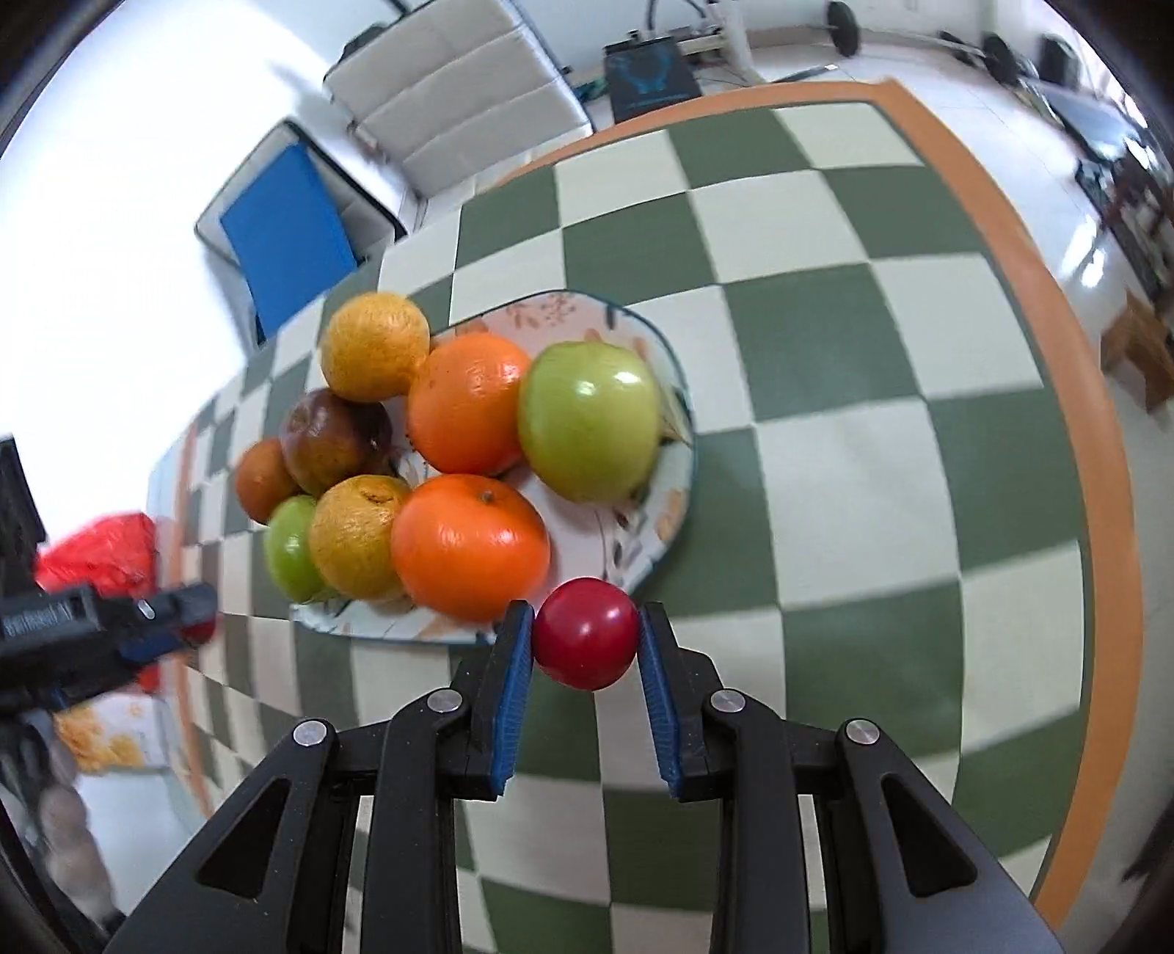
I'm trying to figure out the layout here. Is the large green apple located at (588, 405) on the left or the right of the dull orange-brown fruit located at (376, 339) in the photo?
right
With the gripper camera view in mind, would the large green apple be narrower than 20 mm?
no
